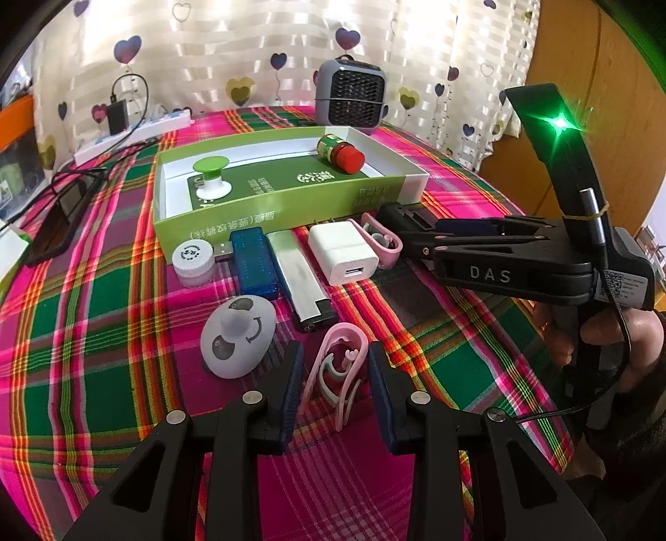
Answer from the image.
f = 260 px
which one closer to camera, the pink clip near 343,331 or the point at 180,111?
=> the pink clip near 343,331
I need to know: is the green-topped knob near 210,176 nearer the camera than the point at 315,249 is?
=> no
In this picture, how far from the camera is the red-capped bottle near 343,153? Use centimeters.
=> 24.5 centimeters
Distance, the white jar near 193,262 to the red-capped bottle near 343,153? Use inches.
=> 7.5 inches
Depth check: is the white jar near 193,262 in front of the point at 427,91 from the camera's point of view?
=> yes
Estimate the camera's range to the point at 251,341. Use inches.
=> 4.1 inches
